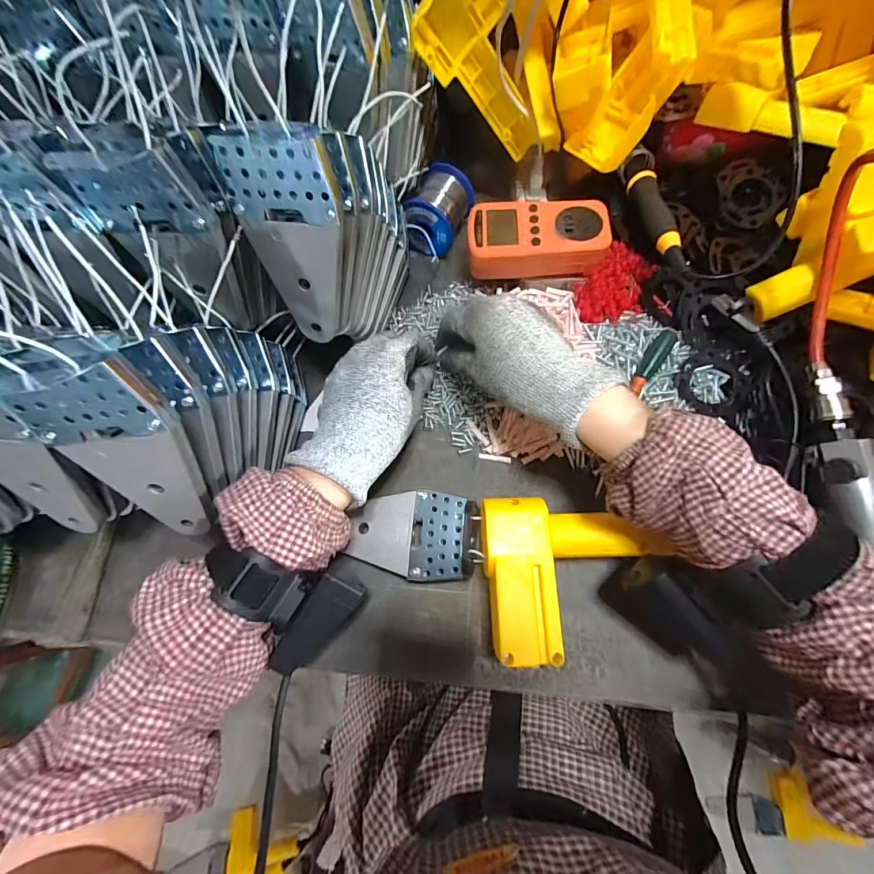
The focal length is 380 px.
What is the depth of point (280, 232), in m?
0.257
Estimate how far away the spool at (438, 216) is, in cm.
41.2
